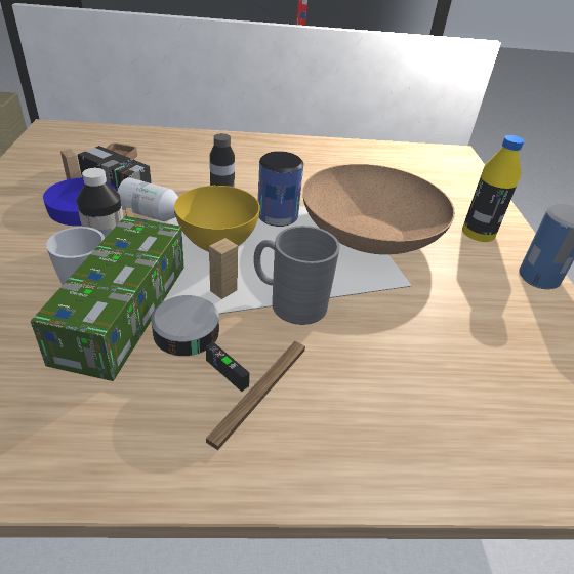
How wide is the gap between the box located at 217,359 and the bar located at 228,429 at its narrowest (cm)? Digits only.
0.7
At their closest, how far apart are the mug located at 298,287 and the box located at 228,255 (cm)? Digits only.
2.2
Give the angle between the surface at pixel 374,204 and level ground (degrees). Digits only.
33
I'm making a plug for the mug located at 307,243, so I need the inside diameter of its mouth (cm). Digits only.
7.7
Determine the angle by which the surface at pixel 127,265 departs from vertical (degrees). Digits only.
90
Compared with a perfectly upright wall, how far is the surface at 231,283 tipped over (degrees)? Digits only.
0
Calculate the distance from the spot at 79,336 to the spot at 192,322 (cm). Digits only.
13.4
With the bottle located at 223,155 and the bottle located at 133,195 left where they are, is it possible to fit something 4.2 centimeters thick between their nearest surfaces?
yes
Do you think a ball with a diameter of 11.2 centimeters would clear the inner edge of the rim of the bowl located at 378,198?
yes
